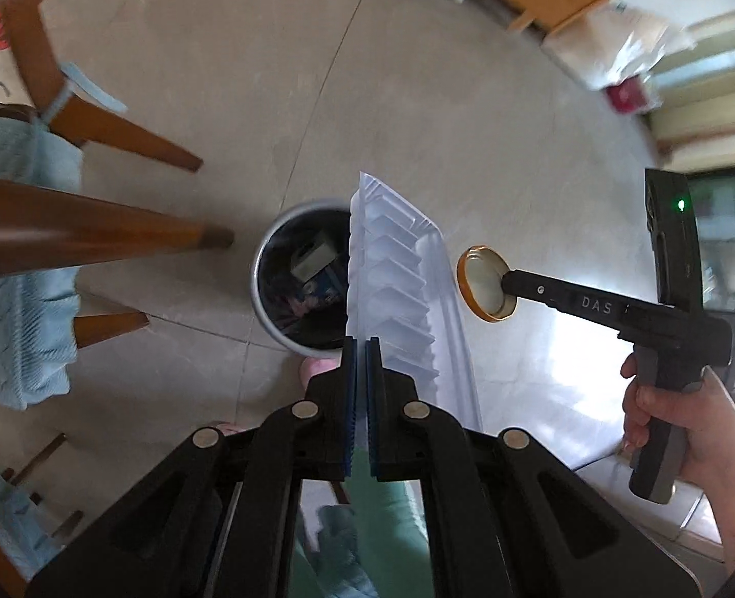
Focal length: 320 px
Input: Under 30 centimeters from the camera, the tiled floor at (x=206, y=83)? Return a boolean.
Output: False
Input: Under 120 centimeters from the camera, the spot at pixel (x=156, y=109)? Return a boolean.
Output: True
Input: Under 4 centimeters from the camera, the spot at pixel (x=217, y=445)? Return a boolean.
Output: False
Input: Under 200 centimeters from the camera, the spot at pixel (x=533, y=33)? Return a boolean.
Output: True
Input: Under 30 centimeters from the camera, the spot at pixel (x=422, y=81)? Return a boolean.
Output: False
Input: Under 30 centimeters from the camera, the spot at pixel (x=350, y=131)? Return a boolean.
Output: False
